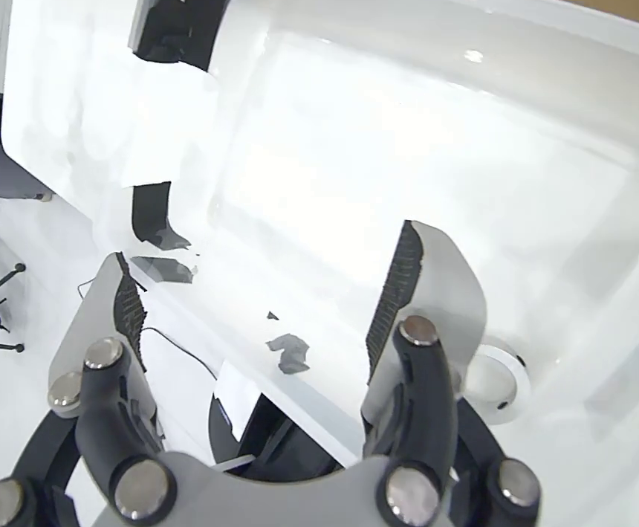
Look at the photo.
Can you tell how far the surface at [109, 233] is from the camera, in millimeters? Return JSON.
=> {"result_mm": 252}
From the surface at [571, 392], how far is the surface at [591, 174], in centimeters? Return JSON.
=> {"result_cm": 12.3}
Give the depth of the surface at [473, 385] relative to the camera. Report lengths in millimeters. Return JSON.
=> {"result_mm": 238}
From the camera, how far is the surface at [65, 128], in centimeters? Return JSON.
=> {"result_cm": 39.5}
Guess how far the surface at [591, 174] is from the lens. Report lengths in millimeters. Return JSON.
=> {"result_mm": 186}
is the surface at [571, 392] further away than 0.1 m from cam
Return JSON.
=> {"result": true}
